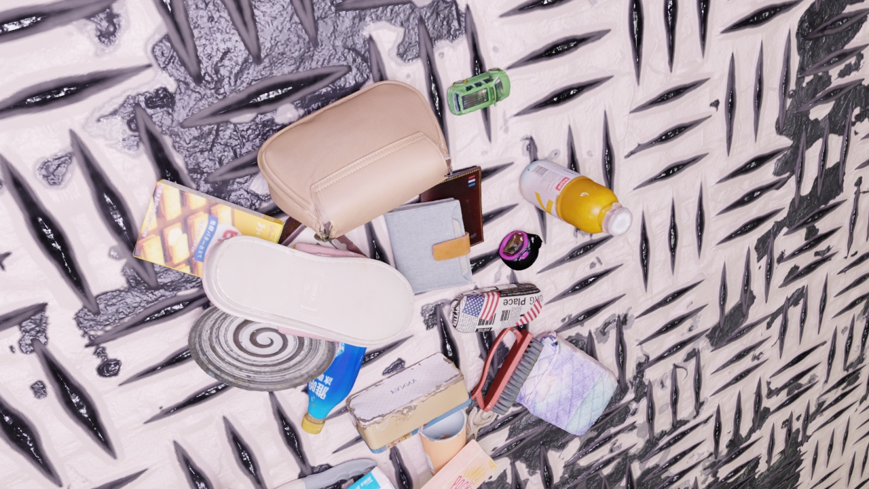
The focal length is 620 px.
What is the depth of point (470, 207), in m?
0.856
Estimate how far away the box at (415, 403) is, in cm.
91.5
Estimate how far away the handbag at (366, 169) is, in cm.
70.6
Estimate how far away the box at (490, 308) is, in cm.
95.9
